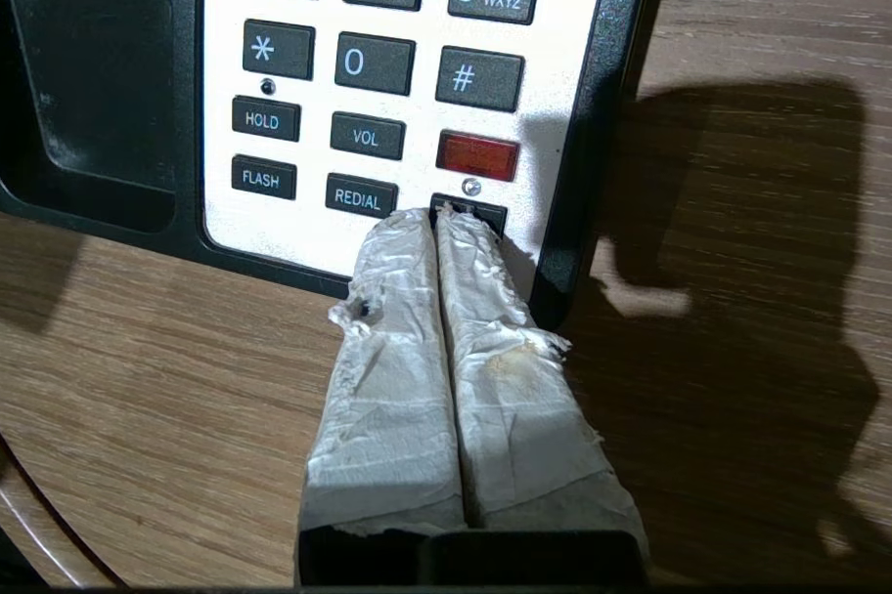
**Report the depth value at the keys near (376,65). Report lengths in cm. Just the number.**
11.3

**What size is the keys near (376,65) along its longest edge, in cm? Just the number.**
1.4

